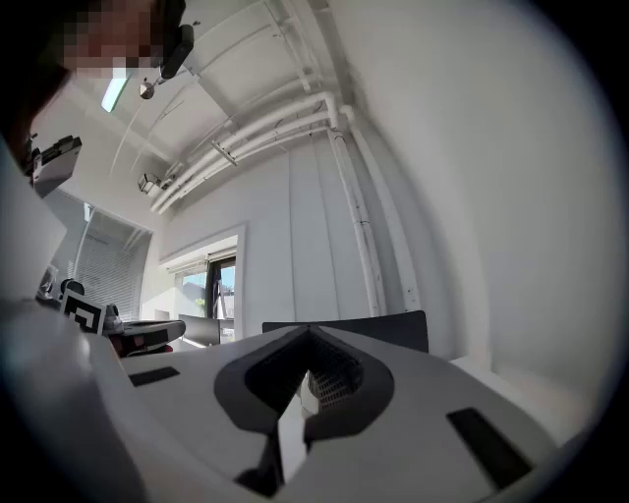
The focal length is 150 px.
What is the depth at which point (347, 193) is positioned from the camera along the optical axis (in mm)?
980

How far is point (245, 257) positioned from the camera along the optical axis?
4.023 feet

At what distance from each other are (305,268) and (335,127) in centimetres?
140.8

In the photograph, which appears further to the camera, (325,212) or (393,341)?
(325,212)

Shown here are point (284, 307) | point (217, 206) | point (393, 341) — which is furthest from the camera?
point (217, 206)

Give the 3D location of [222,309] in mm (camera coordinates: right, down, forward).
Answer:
(-1088, 697, 1559)

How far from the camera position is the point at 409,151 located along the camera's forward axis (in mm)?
807

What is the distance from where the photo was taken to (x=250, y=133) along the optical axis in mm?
1223

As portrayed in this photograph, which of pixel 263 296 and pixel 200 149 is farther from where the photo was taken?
pixel 200 149

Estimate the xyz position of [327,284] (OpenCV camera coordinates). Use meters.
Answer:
(0.095, 0.212, 0.955)

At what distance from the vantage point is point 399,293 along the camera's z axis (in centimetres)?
79.3

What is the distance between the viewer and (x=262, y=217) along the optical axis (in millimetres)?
1295

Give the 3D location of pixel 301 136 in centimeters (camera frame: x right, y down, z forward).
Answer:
(-12.7, -123.6, 134.2)

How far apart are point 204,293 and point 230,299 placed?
1.333 feet

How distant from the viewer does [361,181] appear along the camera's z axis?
3.537 ft

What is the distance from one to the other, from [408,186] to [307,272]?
0.995 m

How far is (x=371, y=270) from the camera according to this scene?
0.798 meters

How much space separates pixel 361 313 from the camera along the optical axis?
2.756 ft

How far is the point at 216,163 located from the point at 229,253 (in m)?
1.124

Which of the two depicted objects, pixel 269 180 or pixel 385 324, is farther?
pixel 269 180

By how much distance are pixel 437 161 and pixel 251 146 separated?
1707 mm

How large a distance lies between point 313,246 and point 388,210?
56.2 centimetres

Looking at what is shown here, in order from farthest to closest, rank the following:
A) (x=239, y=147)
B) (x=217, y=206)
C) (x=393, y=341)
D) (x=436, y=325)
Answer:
(x=217, y=206) > (x=239, y=147) > (x=436, y=325) > (x=393, y=341)
